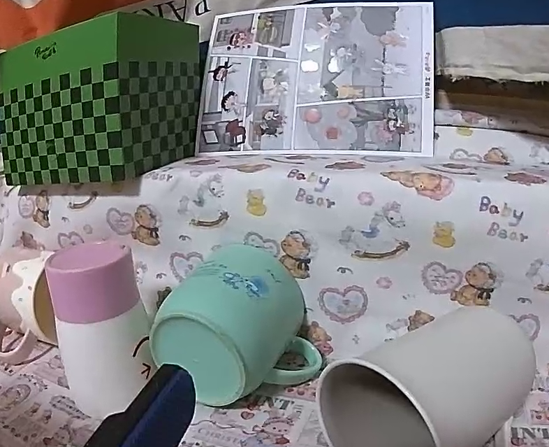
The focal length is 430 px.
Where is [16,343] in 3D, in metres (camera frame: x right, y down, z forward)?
(-0.264, 0.110, 0.359)

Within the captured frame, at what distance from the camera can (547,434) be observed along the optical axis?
0.21 meters

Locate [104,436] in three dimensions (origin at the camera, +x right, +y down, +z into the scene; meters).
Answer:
(-0.039, 0.043, 0.078)

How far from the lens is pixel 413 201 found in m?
0.27

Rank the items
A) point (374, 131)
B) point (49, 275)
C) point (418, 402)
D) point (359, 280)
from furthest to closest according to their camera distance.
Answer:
1. point (374, 131)
2. point (359, 280)
3. point (49, 275)
4. point (418, 402)

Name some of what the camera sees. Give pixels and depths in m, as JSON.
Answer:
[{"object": "comic sheet", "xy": [318, 80], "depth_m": 0.391}, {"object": "pink-and-white cup", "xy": [99, 324], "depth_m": 0.259}, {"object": "mint mug", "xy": [228, 324], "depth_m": 0.255}, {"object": "pink mug", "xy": [17, 306], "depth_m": 0.335}, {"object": "white-grey mug", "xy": [423, 405], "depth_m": 0.159}, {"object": "green checkered box", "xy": [95, 101], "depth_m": 0.318}]

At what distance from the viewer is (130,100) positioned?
0.32 meters

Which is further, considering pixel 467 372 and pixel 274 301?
pixel 274 301

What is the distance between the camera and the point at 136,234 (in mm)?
363

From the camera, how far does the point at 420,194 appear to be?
272 mm

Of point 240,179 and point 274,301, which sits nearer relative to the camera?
point 274,301

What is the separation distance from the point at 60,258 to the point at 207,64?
0.26 meters

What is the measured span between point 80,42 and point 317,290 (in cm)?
27.9

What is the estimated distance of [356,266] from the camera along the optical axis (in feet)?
0.99

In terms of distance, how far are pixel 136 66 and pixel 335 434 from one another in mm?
304

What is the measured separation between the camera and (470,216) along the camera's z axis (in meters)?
0.26

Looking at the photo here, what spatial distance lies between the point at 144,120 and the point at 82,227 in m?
0.12

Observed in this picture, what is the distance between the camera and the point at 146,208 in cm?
34.8
